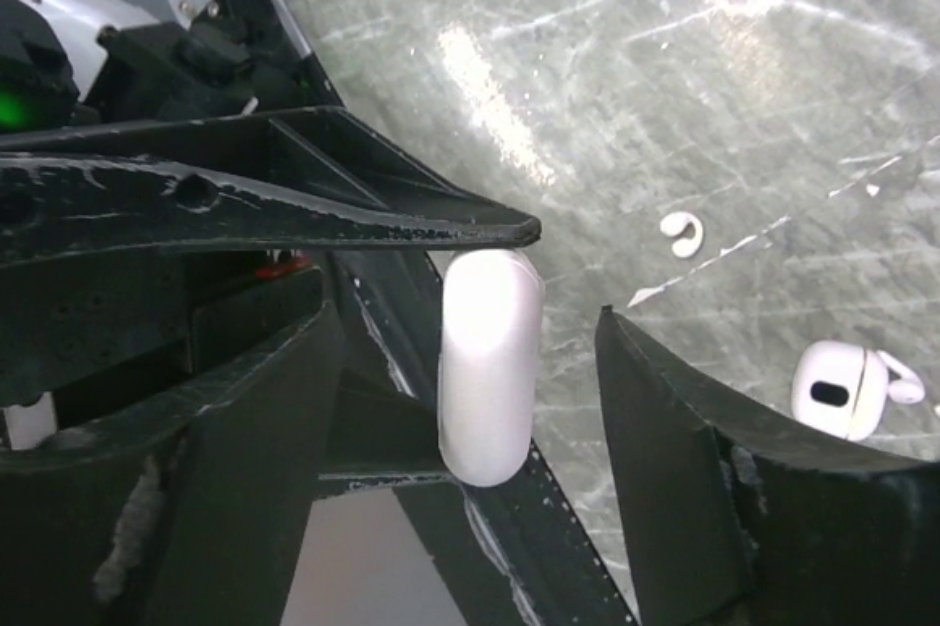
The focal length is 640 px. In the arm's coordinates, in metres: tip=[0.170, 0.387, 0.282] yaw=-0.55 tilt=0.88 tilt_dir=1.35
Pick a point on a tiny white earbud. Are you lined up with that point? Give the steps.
Tiny white earbud: at (675, 224)
Where the gripper would land if it went straight down: (470, 321)
Gap right in the picture: about 0.023 m
Gap up in the picture: about 0.016 m
Picture right, in the arm's axes = (cos(yaw), sin(yaw)) = (cos(-0.55), sin(-0.55)) = (0.853, -0.523)
Picture up, in the arm's axes = (-sin(yaw), cos(yaw)) = (0.523, 0.853)
Move = gap right * picture right + gap up * picture up = 0.023 * (0.853, -0.523) + 0.016 * (0.523, 0.853) = (0.028, 0.002) m
Goal = tip + move = (0.170, 0.387) + (0.028, 0.002) = (0.198, 0.389) m
Distance to move = sqrt(0.028^2 + 0.002^2) = 0.028 m
Lined up (within 0.02 m)? 0.028 >= 0.02, so no
